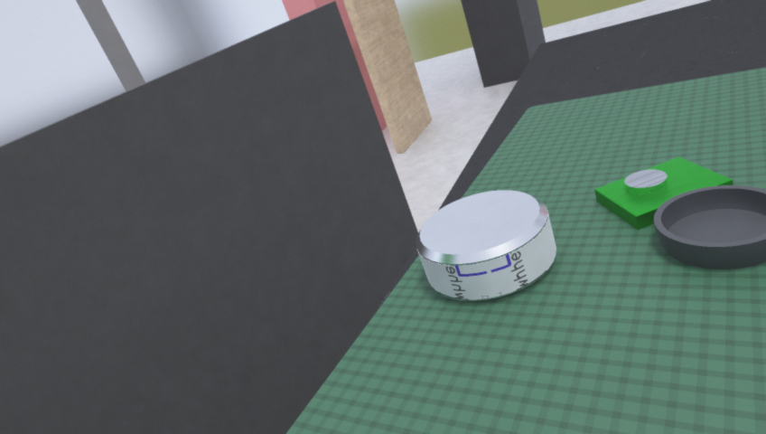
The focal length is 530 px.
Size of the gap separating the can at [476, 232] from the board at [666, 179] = 47 millimeters
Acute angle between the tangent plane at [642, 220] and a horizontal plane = 90°
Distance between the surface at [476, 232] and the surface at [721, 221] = 138 millimeters
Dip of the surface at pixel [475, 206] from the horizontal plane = 0°
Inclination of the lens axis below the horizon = 24°
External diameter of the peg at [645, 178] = 25 millimeters
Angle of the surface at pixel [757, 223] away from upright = 90°
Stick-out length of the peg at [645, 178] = 6 millimeters
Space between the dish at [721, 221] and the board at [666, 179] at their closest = 4 millimeters
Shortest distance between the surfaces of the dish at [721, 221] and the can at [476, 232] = 56 millimeters
